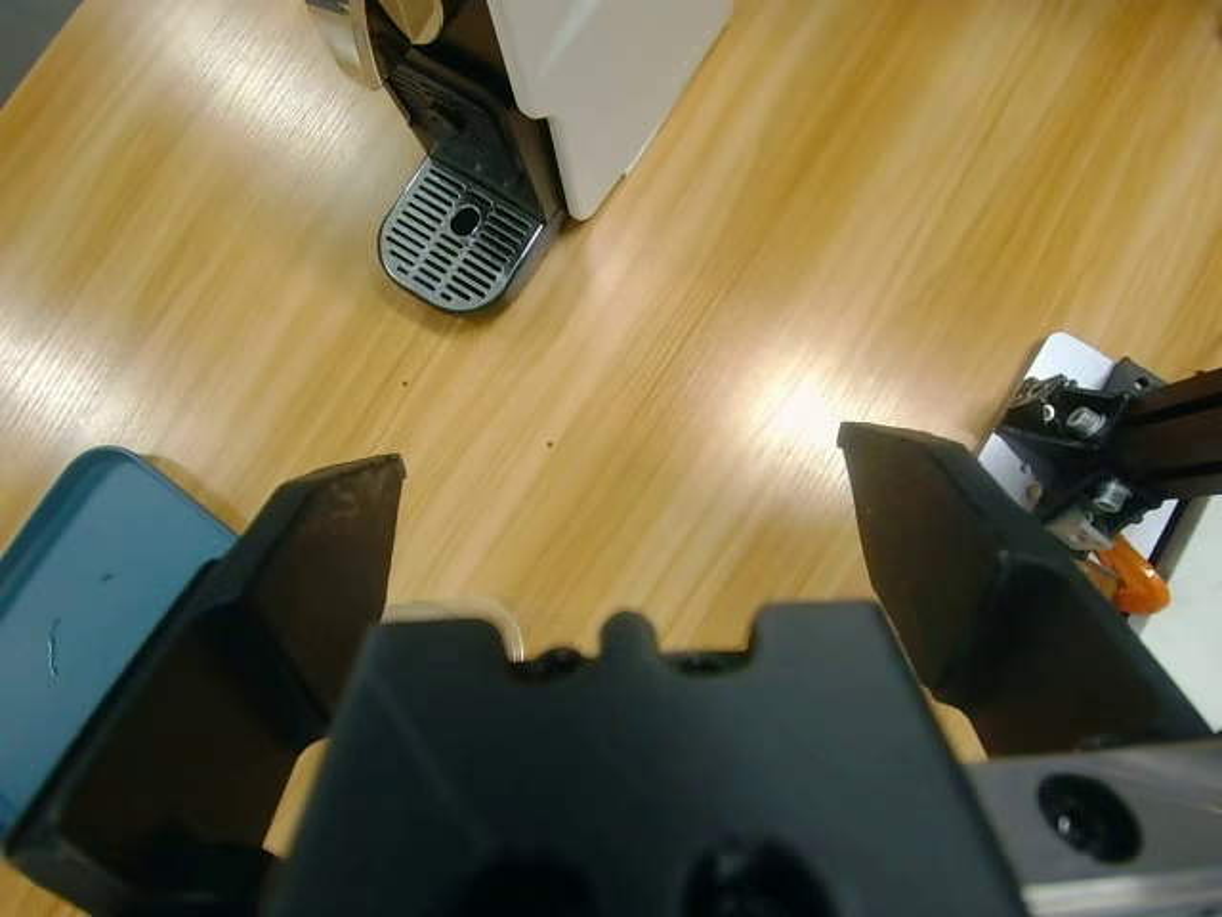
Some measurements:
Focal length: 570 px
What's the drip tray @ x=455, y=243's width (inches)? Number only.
3.4
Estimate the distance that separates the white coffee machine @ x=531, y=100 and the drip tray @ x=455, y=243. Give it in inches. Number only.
4.4
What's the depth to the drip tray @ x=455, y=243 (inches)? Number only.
12.9
